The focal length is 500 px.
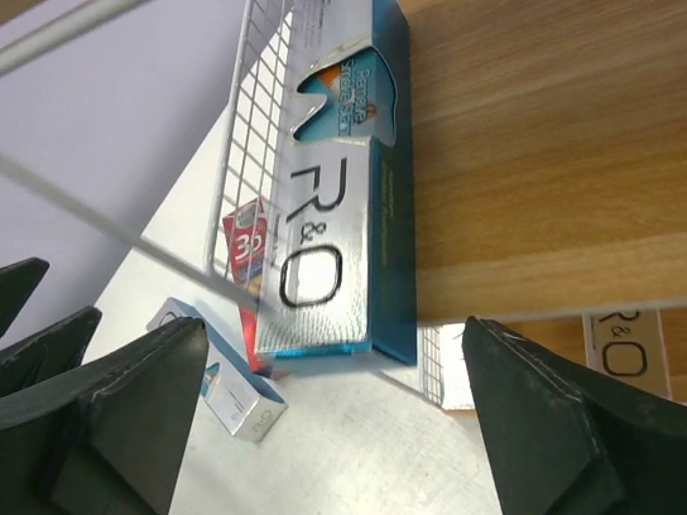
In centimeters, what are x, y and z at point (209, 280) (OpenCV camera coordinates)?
(-4.5, 0.8, 16.5)

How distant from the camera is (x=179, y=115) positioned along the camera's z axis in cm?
72.2

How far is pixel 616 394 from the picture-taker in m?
0.09

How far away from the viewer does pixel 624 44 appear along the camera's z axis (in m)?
0.20

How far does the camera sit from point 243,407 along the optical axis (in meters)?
0.47

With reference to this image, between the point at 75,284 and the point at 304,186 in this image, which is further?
the point at 75,284

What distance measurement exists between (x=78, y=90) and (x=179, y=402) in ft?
2.01

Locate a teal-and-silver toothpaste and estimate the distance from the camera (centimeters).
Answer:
[339,211], 18.5 centimeters

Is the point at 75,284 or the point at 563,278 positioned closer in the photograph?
the point at 563,278

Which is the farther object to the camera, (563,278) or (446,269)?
(446,269)

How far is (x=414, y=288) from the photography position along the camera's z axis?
198 mm

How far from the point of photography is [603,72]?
0.20m

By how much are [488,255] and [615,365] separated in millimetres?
198

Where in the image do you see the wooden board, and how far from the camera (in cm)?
[566,148], 19.2 cm

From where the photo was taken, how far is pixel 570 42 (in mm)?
210

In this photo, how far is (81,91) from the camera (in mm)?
614

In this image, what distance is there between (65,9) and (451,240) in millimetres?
588

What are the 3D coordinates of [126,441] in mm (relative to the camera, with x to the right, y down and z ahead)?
(-43, 36, 97)
